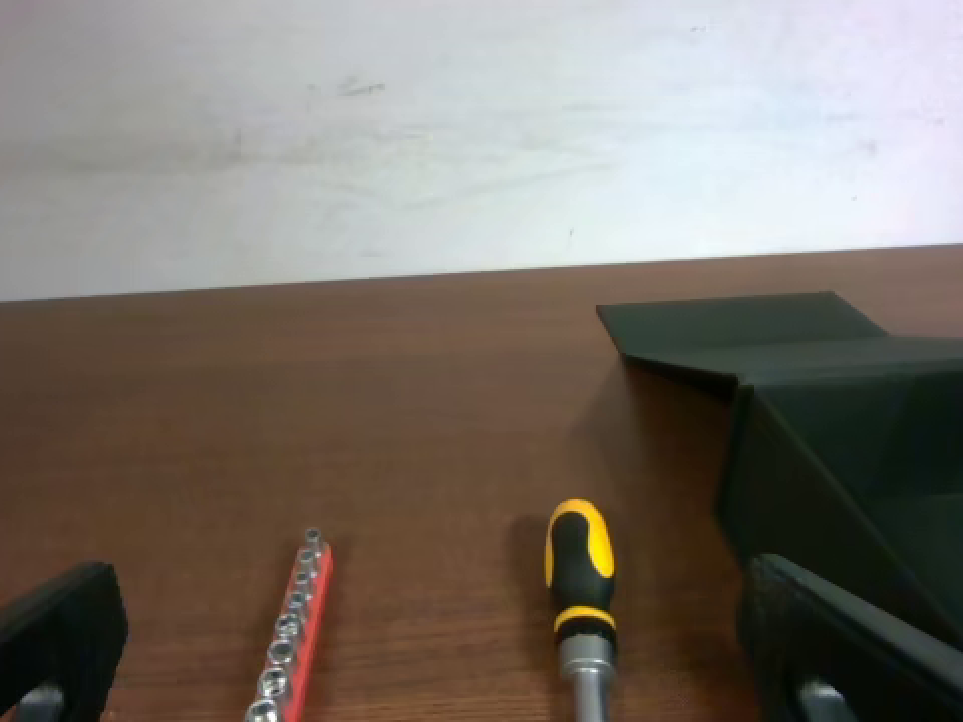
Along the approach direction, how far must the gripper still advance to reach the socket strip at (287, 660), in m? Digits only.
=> 0.105
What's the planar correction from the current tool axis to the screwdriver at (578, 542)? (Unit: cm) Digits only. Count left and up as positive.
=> -6.4, -12.6
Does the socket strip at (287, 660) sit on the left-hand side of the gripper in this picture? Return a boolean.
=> true
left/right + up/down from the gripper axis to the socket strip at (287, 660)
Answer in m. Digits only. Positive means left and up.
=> 0.057, -0.144
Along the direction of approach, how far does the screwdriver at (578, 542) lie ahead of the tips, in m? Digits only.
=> 0.153
